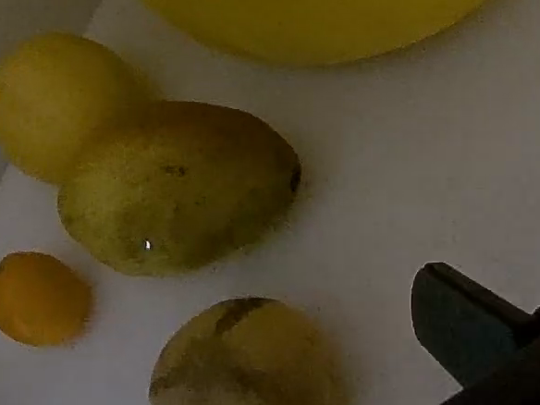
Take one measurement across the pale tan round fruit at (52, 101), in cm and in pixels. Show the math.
Physical size ≈ 5.2 cm
Edge pixels: (3, 148), (109, 49)
Size in the image = √((109 - 3)² + (148 - 49)²) = 145 px
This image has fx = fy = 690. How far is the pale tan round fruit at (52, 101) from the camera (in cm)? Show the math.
Distance from the camera = focal length × physical size / size in the image = 690 × 5.2 / 145 = 24.7 cm
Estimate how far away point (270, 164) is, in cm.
20.0
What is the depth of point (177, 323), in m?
0.22
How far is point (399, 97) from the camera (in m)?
0.22
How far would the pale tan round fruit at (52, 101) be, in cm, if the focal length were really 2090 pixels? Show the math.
Distance from the camera = focal length × physical size / size in the image = 2090 × 5.2 / 145 = 75.0 cm
